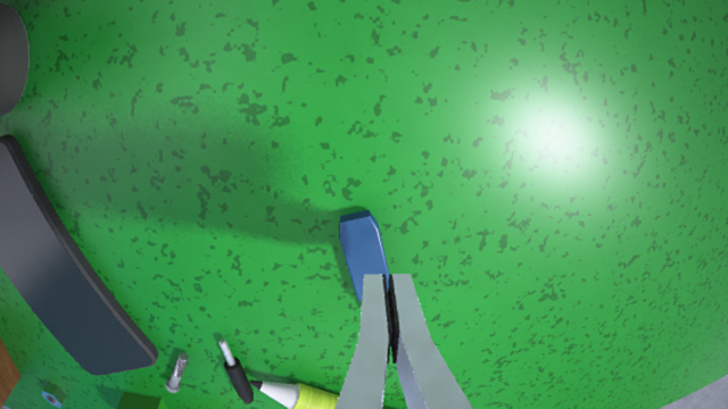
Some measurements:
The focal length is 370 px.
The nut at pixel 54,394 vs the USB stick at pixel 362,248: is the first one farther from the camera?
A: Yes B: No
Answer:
A
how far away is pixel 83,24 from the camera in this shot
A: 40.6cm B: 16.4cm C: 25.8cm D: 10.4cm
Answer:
D
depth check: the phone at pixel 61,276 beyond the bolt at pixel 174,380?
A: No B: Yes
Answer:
A
